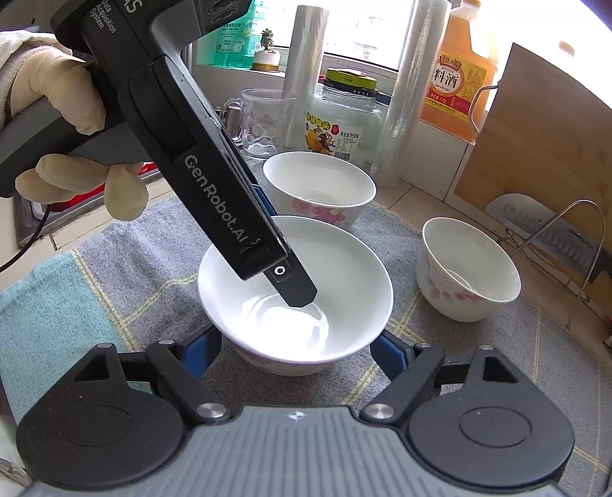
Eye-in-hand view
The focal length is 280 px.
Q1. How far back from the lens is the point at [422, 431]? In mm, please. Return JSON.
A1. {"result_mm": 46}

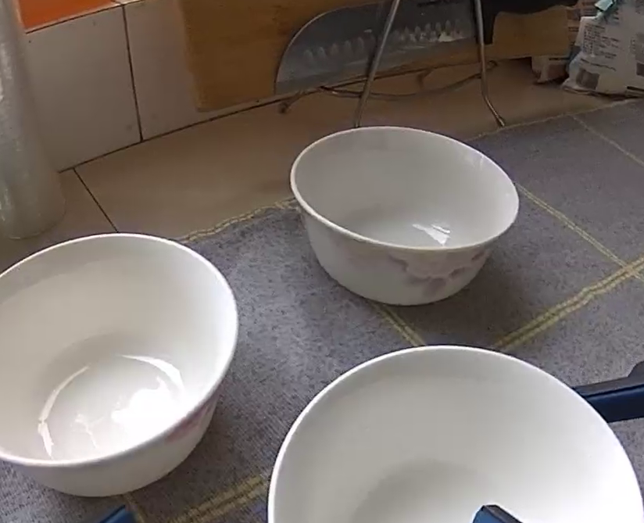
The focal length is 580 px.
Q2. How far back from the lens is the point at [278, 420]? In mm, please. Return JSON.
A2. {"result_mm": 220}

